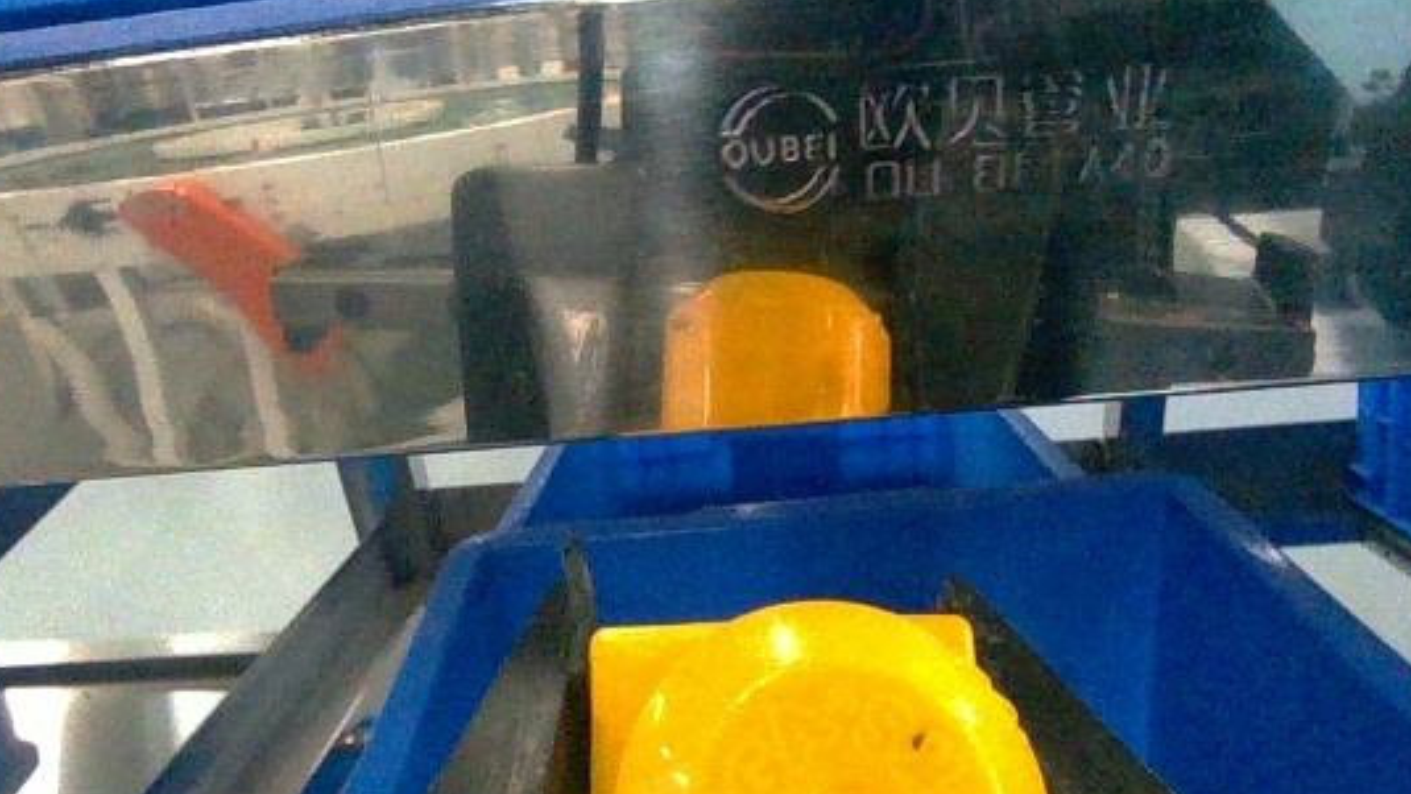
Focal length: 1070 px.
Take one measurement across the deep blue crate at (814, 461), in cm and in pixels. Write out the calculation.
Physical span ≈ 33.8 cm
Edge pixels: (522, 488), (1050, 440)
Apparent span = √((1050 − 522)² + (488 − 440)²) = 530 px
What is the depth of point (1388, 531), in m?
0.859
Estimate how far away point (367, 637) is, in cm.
86.2
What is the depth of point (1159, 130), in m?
0.131
